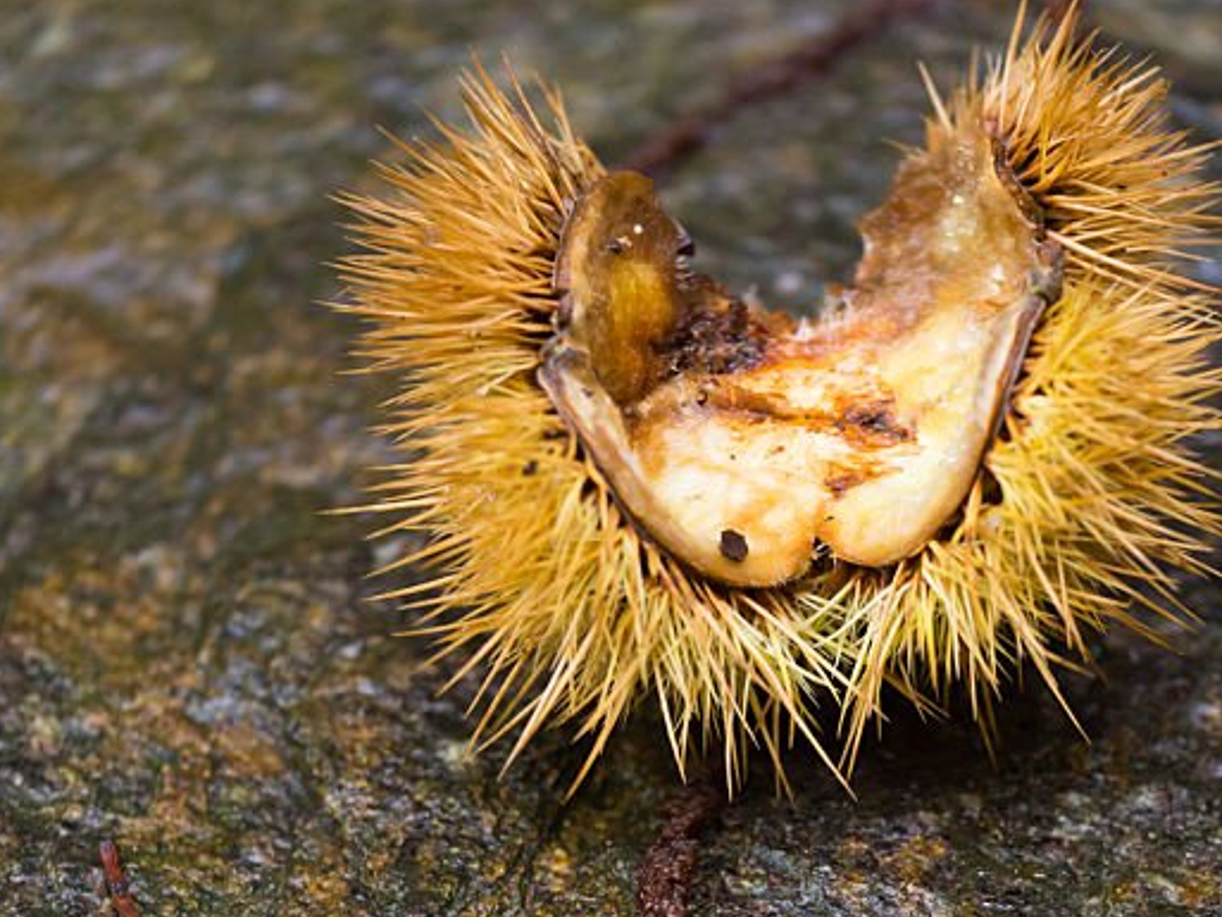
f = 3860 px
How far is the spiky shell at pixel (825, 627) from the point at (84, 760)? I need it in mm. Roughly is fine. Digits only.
71
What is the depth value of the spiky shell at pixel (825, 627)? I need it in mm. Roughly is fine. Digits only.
322
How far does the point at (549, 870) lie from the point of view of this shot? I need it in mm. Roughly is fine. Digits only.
339
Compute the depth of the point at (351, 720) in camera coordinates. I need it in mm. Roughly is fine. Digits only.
350
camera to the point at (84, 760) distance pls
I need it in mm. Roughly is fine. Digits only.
348
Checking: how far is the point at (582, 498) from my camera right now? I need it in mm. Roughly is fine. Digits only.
314
